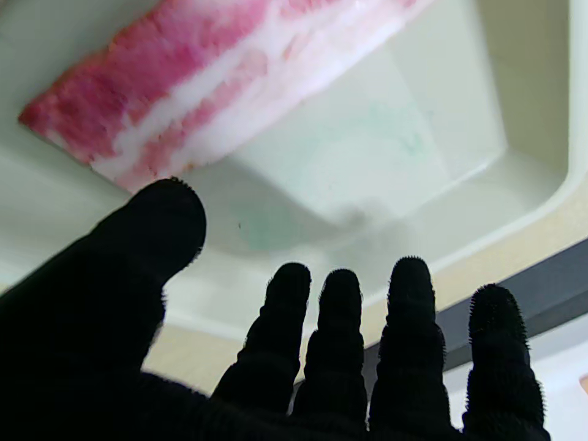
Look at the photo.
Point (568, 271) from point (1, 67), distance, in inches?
~18.5 inches
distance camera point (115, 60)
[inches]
~4.7 inches
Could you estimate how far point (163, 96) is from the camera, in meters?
~0.132 meters
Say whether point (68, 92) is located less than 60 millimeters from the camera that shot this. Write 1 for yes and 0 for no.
0
